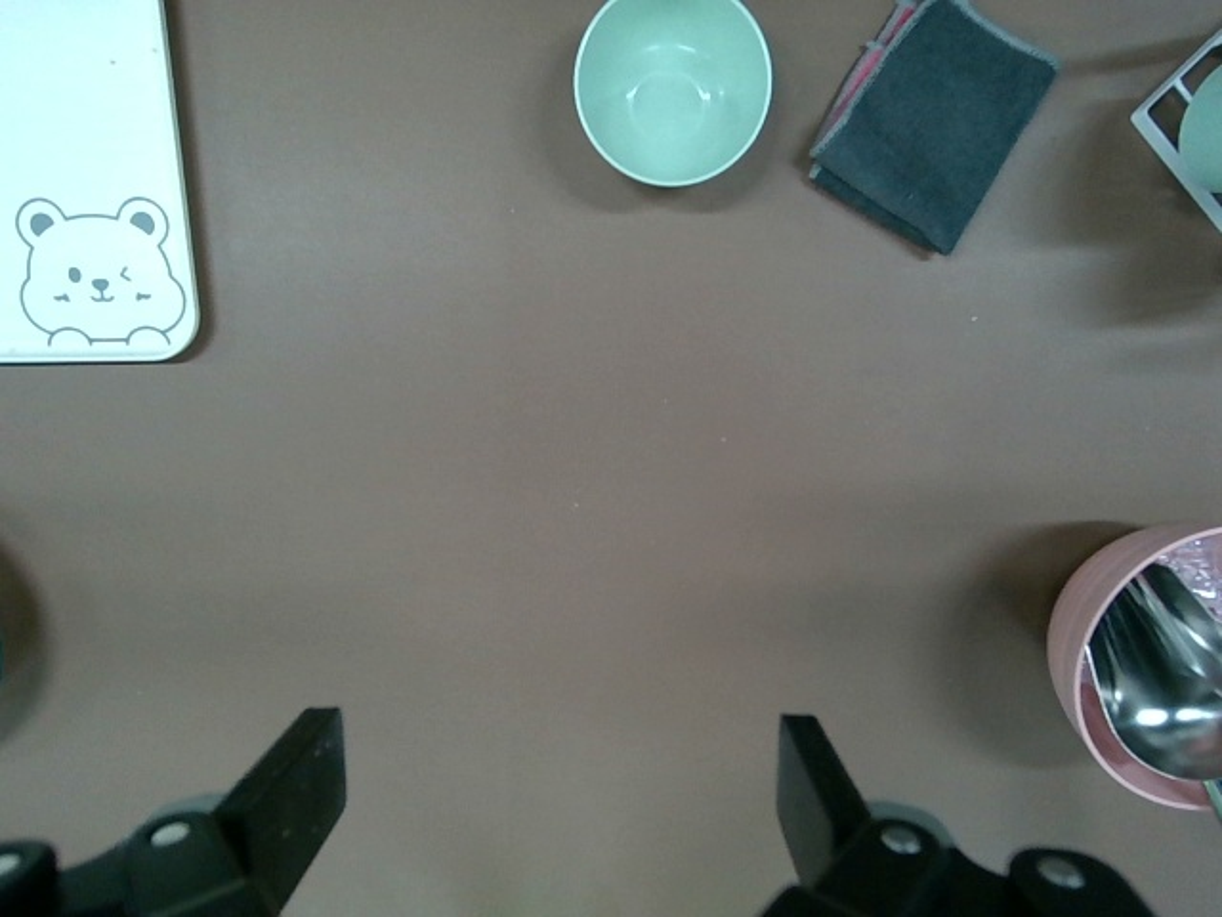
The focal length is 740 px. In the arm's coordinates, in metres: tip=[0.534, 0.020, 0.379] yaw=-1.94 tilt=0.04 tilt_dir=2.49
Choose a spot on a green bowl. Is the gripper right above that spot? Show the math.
Green bowl: at (673, 75)
Going straight down, the gripper lands at: (601, 463)
Error right in the image ~ 0.050 m
Error up in the image ~ 0.258 m
Image right, in the arm's axes = (cos(yaw), sin(yaw)) = (cos(-1.94), sin(-1.94)) = (-0.361, -0.933)
Image up, in the arm's axes = (-sin(yaw), cos(yaw)) = (0.933, -0.361)
Move = error right * image right + error up * image up = 0.050 * (-0.361, -0.933) + 0.258 * (0.933, -0.361) = (0.223, -0.140) m
New position = tip + move = (0.534, 0.020) + (0.223, -0.140) = (0.757, -0.120) m
Length of the move = sqrt(0.223**2 + (-0.140)**2) = 0.263 m
Lined up (within 0.02 m)? 0.263 >= 0.02, so no
